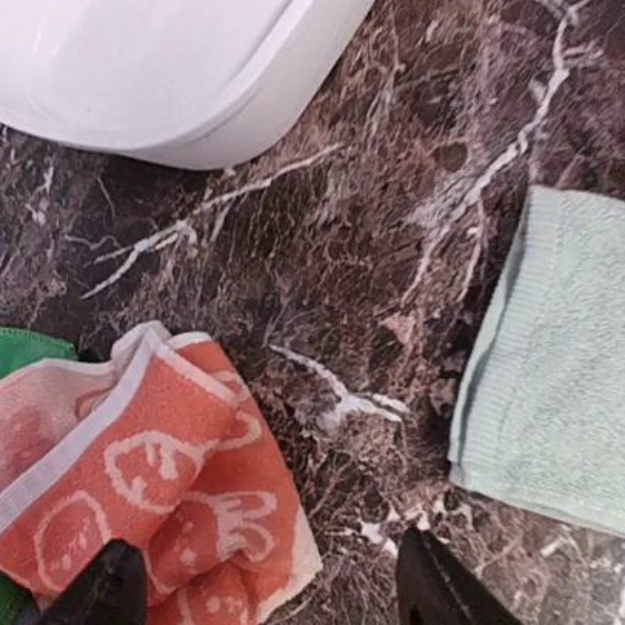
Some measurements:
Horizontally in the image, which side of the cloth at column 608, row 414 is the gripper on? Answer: left
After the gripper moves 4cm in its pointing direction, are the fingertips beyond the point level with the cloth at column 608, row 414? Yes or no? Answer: No.
